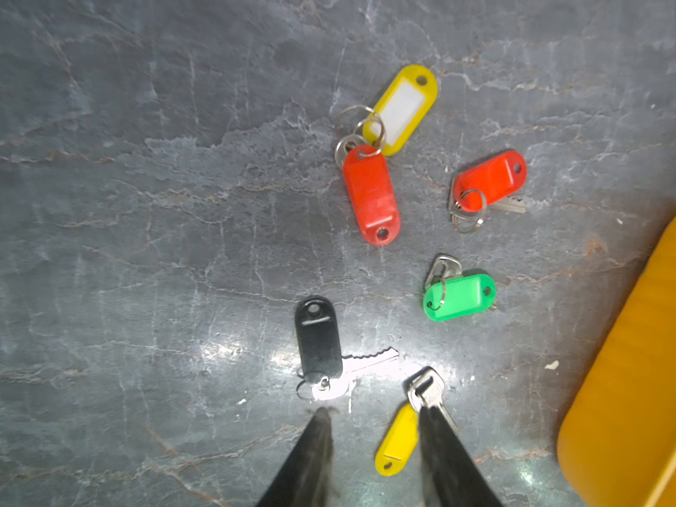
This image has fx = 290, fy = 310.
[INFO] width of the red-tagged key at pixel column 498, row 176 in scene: 2.2 centimetres
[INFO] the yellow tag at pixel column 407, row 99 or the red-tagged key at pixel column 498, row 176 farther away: the red-tagged key
